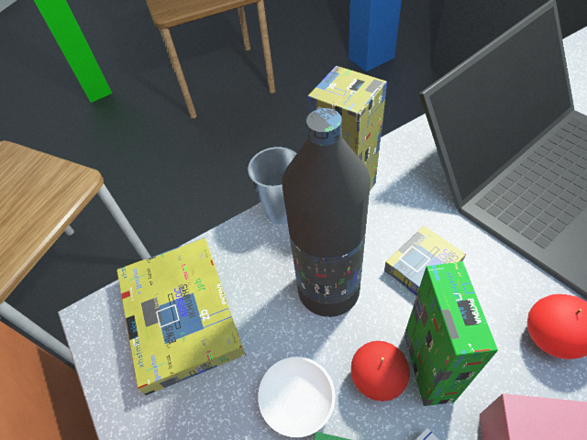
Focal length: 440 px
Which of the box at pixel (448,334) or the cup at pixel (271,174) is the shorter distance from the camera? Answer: box
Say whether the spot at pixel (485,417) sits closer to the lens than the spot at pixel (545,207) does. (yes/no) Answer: Yes.
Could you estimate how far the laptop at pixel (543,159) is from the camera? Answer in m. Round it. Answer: 0.72
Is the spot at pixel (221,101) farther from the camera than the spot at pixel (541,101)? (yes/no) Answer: Yes.
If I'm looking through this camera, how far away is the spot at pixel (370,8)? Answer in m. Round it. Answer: 1.83
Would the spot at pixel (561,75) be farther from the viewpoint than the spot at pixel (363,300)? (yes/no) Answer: Yes.
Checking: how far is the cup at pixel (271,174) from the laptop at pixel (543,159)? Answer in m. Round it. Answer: 0.43
